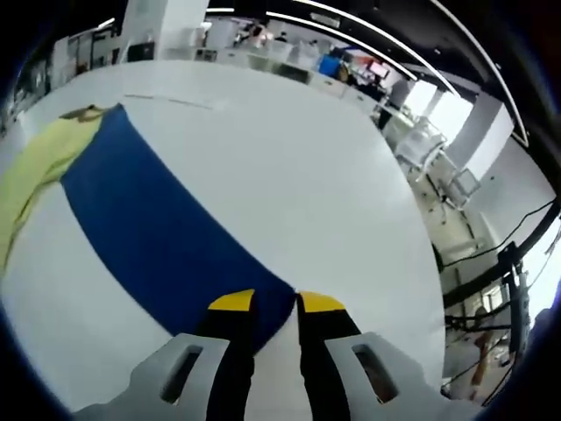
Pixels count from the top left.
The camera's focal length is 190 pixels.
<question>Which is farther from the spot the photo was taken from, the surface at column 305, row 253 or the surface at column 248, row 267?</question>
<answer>The surface at column 305, row 253.</answer>
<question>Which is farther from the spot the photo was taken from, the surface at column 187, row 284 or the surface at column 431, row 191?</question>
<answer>The surface at column 431, row 191.</answer>
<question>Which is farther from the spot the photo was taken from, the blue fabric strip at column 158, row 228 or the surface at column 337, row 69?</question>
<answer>The surface at column 337, row 69.</answer>
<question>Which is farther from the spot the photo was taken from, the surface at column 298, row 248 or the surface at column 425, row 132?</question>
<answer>The surface at column 425, row 132.</answer>
